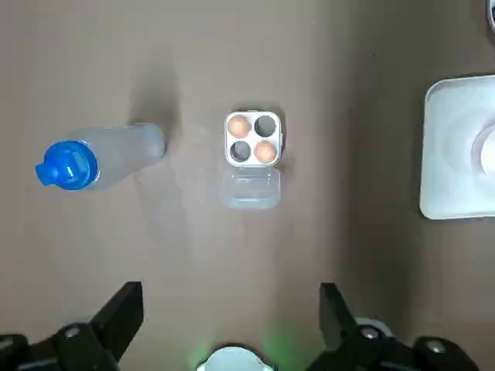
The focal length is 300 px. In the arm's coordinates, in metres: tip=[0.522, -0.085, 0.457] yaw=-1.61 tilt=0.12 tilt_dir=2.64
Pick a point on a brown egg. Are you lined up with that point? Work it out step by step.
Brown egg: at (265, 151)
Where the gripper would land: (259, 164)
Offset right in the image ≈ 0.012 m
Offset up in the image ≈ 0.027 m
Image right, in the arm's axes = (cos(yaw), sin(yaw)) = (cos(-1.61), sin(-1.61)) = (-0.039, -0.999)
Image up, in the arm's axes = (-sin(yaw), cos(yaw)) = (0.999, -0.039)
Move = offset right * image right + offset up * image up = 0.012 * (-0.039, -0.999) + 0.027 * (0.999, -0.039) = (0.027, -0.013) m
Target = tip + move = (0.522, -0.085) + (0.027, -0.013) = (0.549, -0.098) m
Length of the move = sqrt(0.027^2 + (-0.013)^2) = 0.030 m
Lined up (within 0.02 m)? 0.030 >= 0.02, so no
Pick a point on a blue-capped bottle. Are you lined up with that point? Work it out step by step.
Blue-capped bottle: at (95, 158)
Where the gripper would land: (259, 164)
Offset right in the image ≈ -0.202 m
Offset up in the image ≈ 0.039 m
Image right, in the arm's axes = (cos(yaw), sin(yaw)) = (cos(-1.61), sin(-1.61)) = (-0.039, -0.999)
Image up, in the arm's axes = (-sin(yaw), cos(yaw)) = (0.999, -0.039)
Move = offset right * image right + offset up * image up = -0.202 * (-0.039, -0.999) + 0.039 * (0.999, -0.039) = (0.047, 0.200) m
Target = tip + move = (0.522, -0.085) + (0.047, 0.200) = (0.569, 0.115) m
Length of the move = sqrt(0.047^2 + 0.200^2) = 0.205 m
Lined up (within 0.02 m)? 0.205 >= 0.02, so no
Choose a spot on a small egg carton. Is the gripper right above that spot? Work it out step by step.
Small egg carton: at (265, 124)
Where the gripper would land: (259, 164)
Offset right in the image ≈ 0.011 m
Offset up in the image ≈ 0.076 m
Image right, in the arm's axes = (cos(yaw), sin(yaw)) = (cos(-1.61), sin(-1.61)) = (-0.039, -0.999)
Image up, in the arm's axes = (-sin(yaw), cos(yaw)) = (0.999, -0.039)
Move = offset right * image right + offset up * image up = 0.011 * (-0.039, -0.999) + 0.076 * (0.999, -0.039) = (0.075, -0.014) m
Target = tip + move = (0.522, -0.085) + (0.075, -0.014) = (0.597, -0.099) m
Length of the move = sqrt(0.075^2 + (-0.014)^2) = 0.076 m
Lined up (within 0.02 m)? 0.076 >= 0.02, so no
